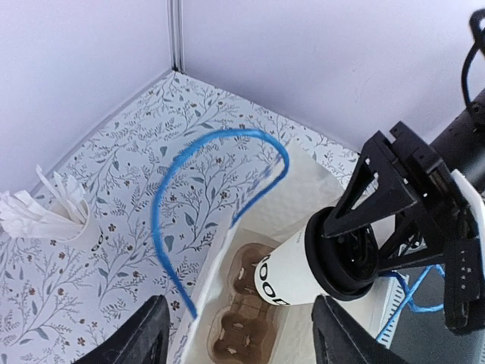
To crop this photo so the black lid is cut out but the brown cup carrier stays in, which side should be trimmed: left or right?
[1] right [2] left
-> [1] right
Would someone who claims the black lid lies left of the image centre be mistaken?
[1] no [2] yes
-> [2] yes
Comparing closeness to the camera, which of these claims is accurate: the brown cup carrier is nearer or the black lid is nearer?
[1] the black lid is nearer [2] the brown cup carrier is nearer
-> [1] the black lid is nearer
